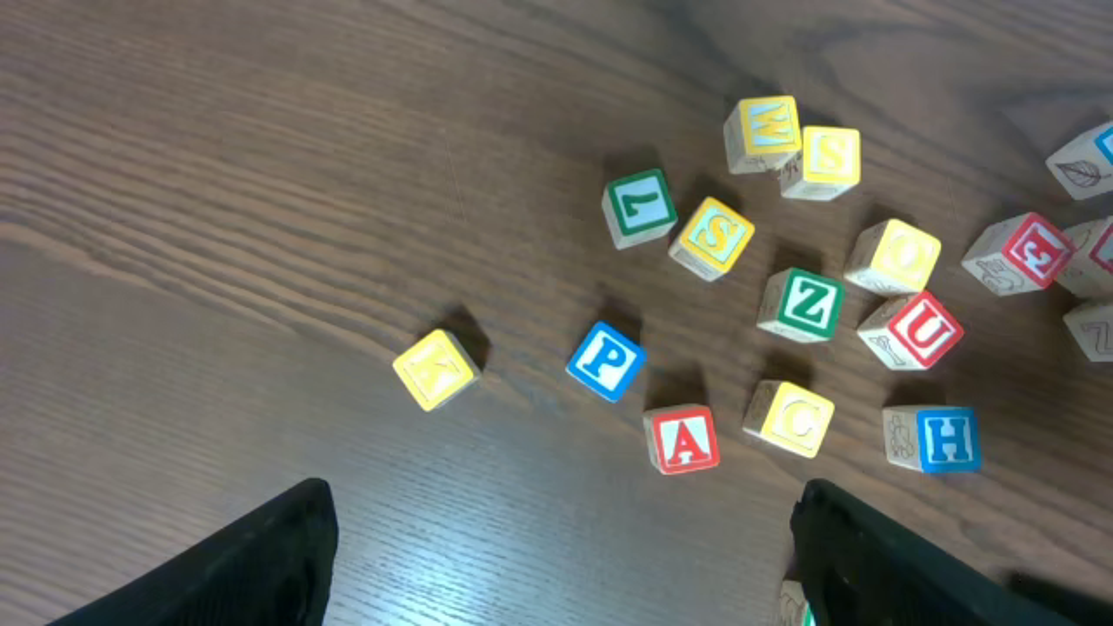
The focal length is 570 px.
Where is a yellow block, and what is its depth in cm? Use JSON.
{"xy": [435, 367], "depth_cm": 27.8}
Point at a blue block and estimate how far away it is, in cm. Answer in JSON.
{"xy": [609, 359], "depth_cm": 28.0}
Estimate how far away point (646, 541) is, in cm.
30.1
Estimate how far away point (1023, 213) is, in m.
0.322
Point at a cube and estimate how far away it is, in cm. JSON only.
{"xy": [1018, 258], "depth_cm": 28.8}
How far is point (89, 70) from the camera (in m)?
0.324
